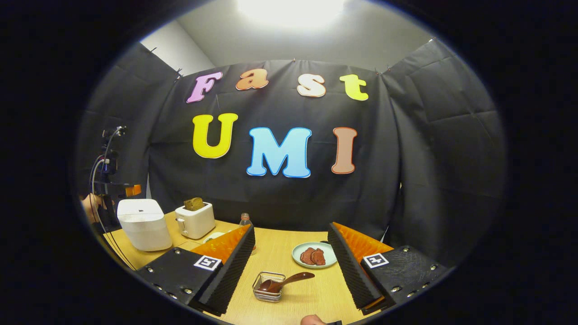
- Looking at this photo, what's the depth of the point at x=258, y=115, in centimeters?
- 78.5 cm
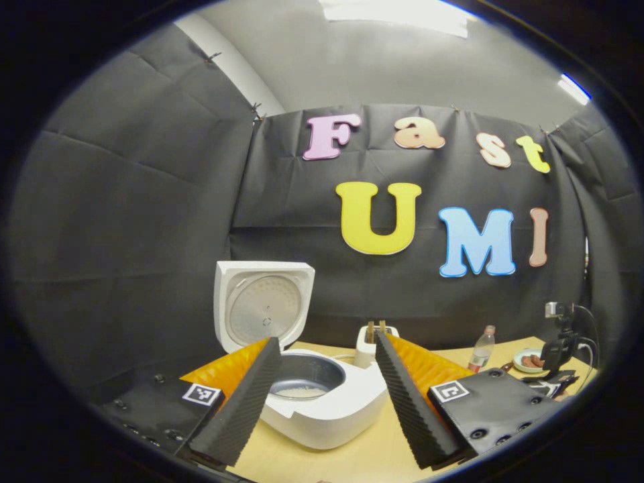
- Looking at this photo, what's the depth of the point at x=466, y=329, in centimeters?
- 69.2 cm
